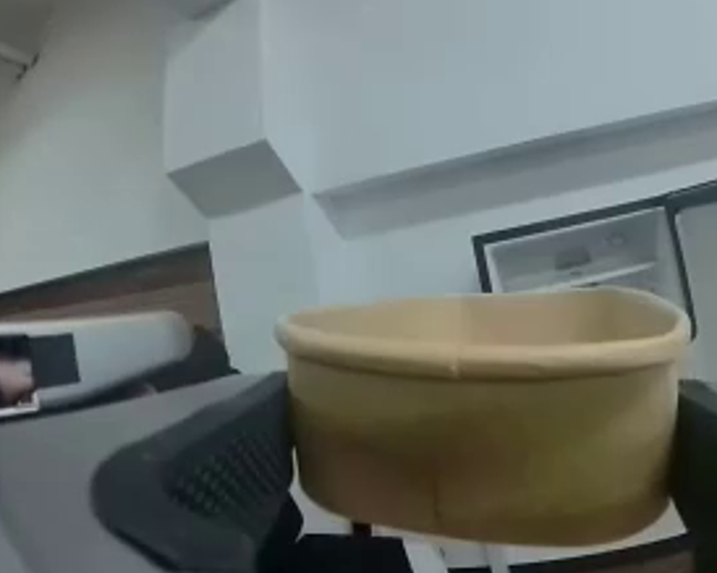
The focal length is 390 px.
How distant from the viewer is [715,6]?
2.033ft

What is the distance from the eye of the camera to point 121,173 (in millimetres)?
1646

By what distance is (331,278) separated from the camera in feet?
4.11

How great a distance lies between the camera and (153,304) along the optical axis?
1740mm

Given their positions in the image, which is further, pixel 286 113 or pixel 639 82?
pixel 286 113

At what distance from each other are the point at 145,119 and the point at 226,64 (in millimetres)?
669

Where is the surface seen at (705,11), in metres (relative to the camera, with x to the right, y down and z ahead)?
(0.930, -0.756, 0.639)

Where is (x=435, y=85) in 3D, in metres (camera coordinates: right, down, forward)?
(0.196, -0.569, 1.015)

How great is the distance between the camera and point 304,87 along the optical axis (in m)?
1.19

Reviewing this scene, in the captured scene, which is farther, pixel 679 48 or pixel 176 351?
pixel 679 48

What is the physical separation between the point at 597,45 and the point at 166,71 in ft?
4.52

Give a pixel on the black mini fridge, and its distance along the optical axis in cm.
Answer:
(694,273), 51.9 cm

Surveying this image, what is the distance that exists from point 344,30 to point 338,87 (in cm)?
19.9

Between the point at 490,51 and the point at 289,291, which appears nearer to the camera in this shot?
the point at 490,51

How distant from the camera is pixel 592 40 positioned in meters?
0.81

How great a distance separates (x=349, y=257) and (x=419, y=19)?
79.5 cm

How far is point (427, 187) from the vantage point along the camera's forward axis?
120.3cm

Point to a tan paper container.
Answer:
(480, 417)

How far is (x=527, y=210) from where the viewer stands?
1080mm
